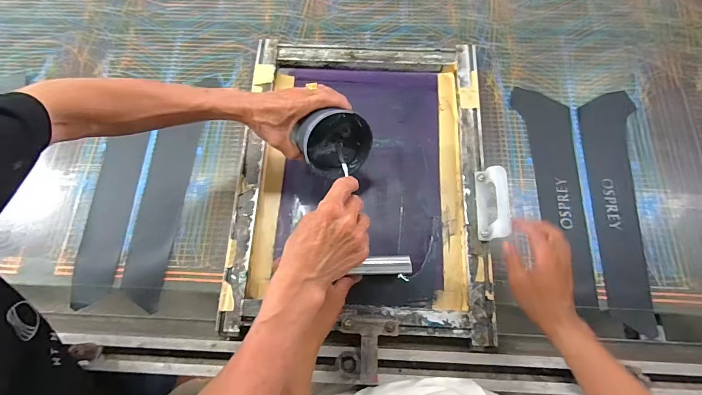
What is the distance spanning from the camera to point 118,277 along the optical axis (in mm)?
629

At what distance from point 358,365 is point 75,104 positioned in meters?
0.497

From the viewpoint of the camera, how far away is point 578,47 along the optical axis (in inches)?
29.55

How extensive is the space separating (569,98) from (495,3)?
263 mm

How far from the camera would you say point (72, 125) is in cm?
45.1

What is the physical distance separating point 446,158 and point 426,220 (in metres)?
0.125

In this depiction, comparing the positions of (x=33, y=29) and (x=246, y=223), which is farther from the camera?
(x=33, y=29)

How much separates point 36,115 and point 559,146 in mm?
790

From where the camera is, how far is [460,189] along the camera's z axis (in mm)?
653

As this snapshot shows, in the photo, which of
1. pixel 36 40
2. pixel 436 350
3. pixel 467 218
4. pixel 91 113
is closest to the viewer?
pixel 91 113

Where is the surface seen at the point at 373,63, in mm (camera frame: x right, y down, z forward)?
(44, -261, 727)

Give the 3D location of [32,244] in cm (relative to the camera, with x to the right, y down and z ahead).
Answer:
(-56.0, 8.2, 65.4)

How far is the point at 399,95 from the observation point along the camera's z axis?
0.746m

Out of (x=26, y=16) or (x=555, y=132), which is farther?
(x=26, y=16)

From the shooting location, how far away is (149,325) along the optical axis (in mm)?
605

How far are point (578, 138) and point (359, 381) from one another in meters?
0.574

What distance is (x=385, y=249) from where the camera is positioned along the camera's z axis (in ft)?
2.041

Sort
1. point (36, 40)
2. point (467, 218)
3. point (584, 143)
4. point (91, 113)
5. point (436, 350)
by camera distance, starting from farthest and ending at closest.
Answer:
point (36, 40)
point (584, 143)
point (467, 218)
point (436, 350)
point (91, 113)

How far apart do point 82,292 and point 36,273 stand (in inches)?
3.64

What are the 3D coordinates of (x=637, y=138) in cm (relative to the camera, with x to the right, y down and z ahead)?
(53.0, -10.8, 68.9)

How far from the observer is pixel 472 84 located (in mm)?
701

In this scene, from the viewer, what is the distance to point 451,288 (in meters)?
0.607

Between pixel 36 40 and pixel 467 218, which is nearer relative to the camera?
pixel 467 218
